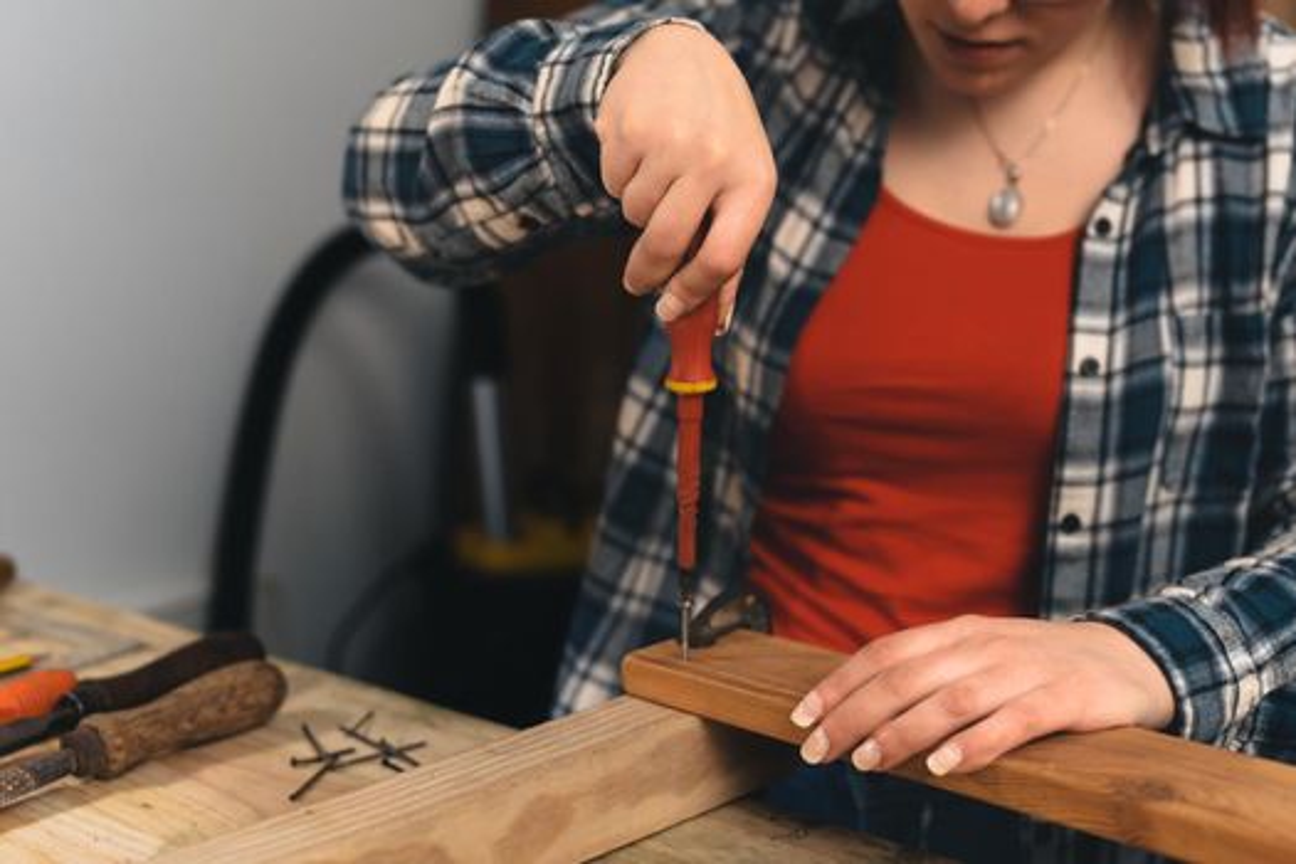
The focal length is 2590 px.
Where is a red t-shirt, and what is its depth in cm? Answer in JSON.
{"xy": [914, 433], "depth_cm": 141.4}
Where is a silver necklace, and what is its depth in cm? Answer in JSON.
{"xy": [1013, 166], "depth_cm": 145.2}
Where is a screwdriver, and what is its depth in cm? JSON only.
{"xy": [689, 440], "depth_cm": 115.4}
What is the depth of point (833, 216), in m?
1.455
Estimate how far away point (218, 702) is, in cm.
122.1
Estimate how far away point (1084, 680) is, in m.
1.123
